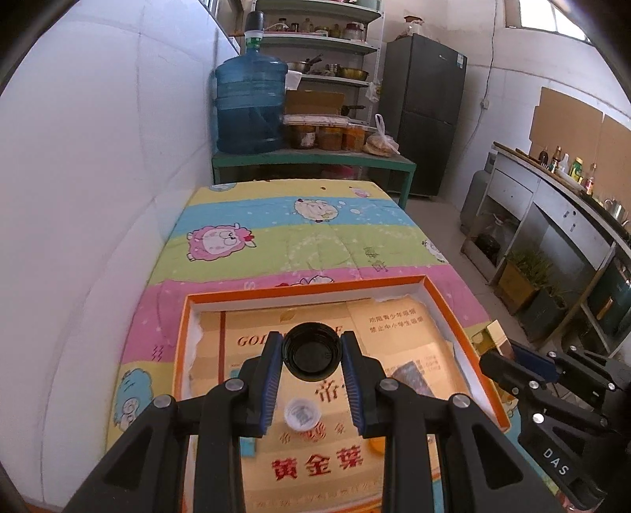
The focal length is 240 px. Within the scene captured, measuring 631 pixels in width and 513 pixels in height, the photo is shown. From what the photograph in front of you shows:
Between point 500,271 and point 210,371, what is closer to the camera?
point 210,371

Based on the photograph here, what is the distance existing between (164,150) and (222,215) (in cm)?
18.4

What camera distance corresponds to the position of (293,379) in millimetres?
215

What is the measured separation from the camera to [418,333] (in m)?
0.26

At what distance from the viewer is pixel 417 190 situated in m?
1.95

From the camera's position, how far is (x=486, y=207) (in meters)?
1.14

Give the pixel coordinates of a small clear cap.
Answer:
(301, 412)

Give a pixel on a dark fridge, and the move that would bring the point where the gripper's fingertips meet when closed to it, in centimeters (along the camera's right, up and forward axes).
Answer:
(425,109), offset (88.5, 133.5, 128.9)

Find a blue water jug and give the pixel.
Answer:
(250,106)

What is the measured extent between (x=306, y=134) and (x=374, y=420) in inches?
37.53

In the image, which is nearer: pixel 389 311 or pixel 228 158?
pixel 389 311

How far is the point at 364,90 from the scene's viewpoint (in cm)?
154.6

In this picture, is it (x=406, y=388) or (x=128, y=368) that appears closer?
(x=406, y=388)

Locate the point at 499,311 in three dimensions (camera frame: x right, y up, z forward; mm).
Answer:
(1004, -195, 1007)

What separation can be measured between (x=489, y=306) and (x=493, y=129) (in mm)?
1466

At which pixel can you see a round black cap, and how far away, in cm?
[312,350], 12.1 cm

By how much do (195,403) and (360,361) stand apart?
0.07 metres

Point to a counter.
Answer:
(553, 198)

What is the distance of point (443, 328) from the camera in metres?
0.26

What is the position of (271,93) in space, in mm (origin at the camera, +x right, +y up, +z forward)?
(-147, 645, 671)

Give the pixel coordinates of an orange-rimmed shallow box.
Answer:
[452, 322]

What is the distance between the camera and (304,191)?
1.811 ft

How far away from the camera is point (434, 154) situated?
1.71 meters
